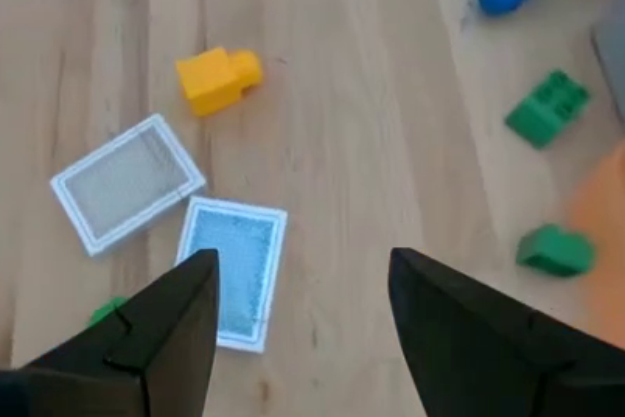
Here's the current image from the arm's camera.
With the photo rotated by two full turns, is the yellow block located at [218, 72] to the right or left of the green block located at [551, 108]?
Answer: left
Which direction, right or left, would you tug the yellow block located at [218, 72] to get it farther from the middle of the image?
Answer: left
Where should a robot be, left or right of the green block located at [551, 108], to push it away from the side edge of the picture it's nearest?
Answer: right
